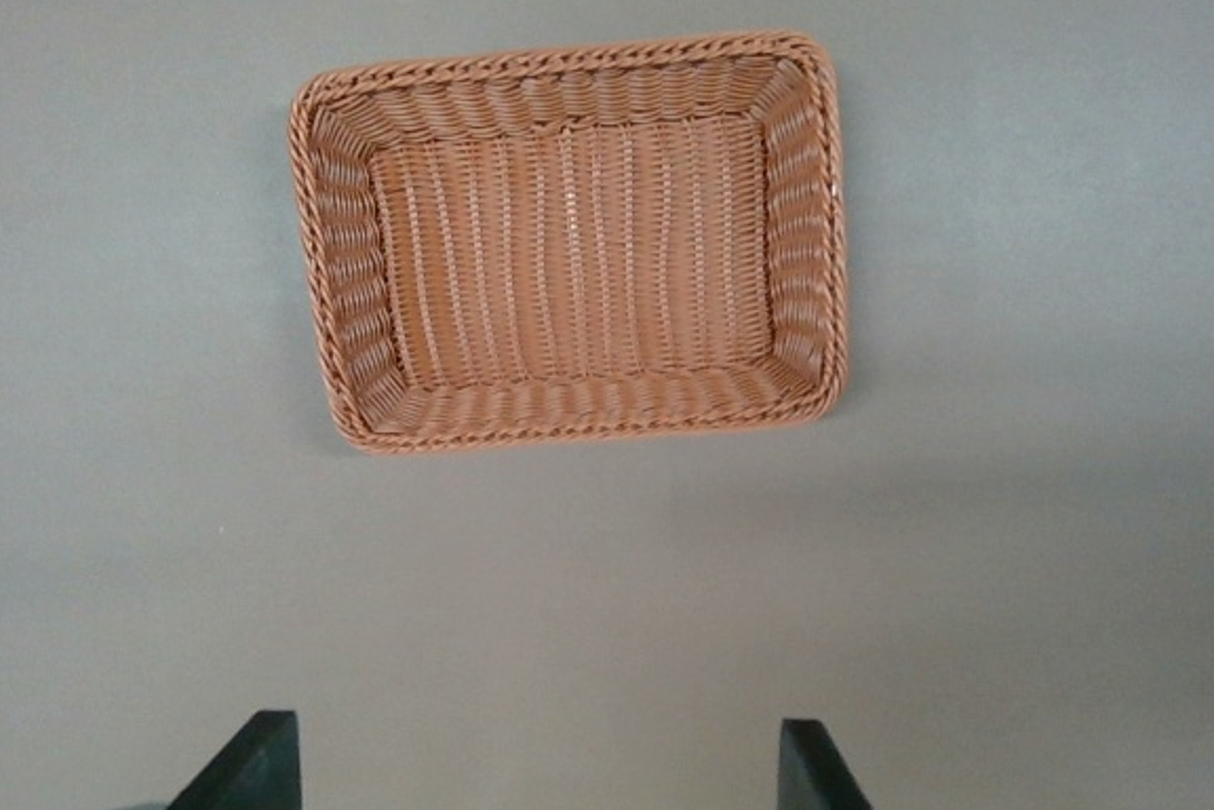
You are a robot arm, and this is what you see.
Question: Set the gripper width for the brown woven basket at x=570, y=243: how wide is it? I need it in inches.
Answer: 9.7 in

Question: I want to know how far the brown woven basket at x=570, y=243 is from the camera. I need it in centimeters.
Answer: 58.3 cm

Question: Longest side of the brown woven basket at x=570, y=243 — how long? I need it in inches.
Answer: 13.6 in

